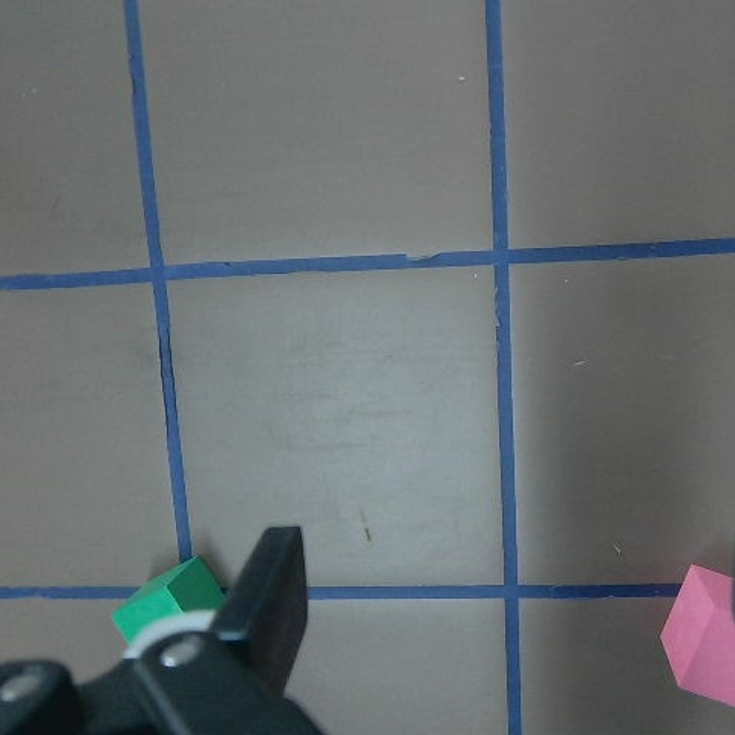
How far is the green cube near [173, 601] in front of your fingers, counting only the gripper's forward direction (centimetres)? 29.1 cm ahead.
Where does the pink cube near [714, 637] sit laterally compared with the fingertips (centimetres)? Best guess: 13.6 cm to the right.
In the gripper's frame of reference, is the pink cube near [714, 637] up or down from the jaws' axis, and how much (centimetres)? The gripper should go 18.6 cm down.
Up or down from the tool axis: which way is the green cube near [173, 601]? It's down in the gripper's frame.
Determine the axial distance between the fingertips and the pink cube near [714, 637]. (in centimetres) 25.4 cm along the approach axis.
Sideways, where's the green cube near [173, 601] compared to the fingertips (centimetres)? Probably 21.8 cm to the left.
